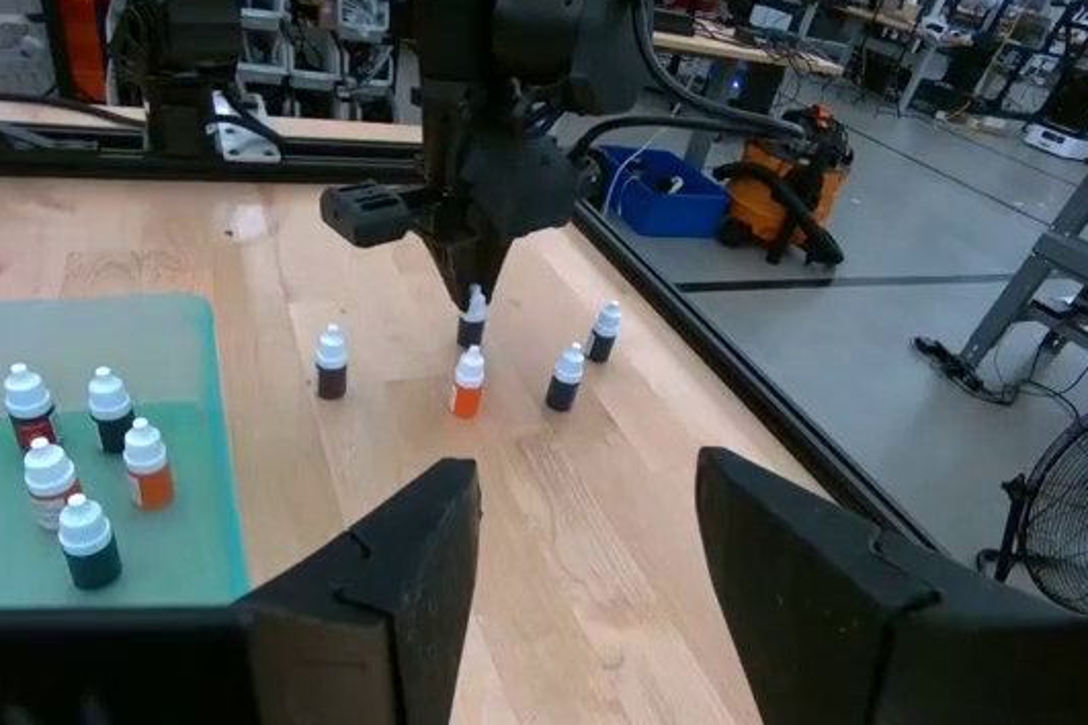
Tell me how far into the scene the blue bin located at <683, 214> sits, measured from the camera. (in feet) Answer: Measured from the camera, the blue bin located at <683, 214> is 9 feet away.
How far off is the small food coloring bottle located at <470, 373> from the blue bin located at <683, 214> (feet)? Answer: The distance separating the blue bin located at <683, 214> and the small food coloring bottle located at <470, 373> is roughly 8 feet.
